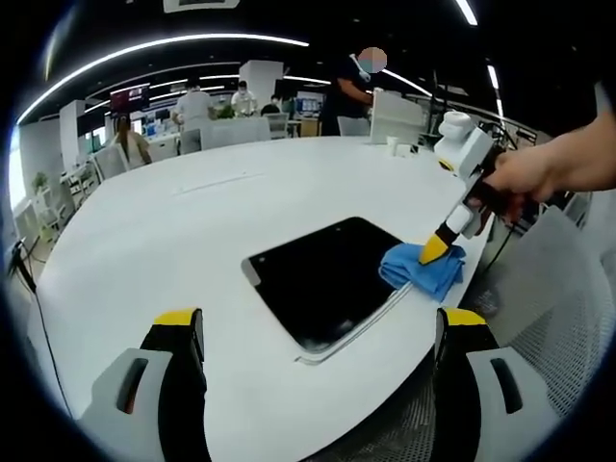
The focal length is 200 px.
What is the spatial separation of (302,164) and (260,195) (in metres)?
0.316

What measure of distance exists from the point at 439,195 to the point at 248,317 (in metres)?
0.607

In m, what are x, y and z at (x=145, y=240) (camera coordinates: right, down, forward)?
(-0.325, 0.022, 0.292)

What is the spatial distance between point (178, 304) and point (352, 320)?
0.204 meters

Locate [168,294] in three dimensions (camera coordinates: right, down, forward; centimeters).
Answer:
(-18.9, 8.4, 20.4)

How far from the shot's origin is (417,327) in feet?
0.611

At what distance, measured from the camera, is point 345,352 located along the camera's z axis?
0.167m

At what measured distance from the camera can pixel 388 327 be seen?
0.190 m

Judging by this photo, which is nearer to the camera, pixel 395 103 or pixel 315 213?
pixel 315 213

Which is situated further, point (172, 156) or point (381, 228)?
point (172, 156)

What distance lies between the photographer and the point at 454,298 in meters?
0.216

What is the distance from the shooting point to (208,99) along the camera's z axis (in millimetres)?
1755

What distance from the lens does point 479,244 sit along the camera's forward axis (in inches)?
12.73

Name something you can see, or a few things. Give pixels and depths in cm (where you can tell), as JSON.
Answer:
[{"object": "small white cup", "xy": [389, 144], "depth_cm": 107.0}, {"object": "broad white oval desk", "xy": [193, 221], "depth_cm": 35.4}, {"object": "grey mesh chair", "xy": [548, 289]}]

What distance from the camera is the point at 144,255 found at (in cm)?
25.7

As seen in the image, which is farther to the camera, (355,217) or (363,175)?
(363,175)

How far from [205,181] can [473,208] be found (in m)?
0.644

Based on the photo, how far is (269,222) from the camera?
0.361 metres
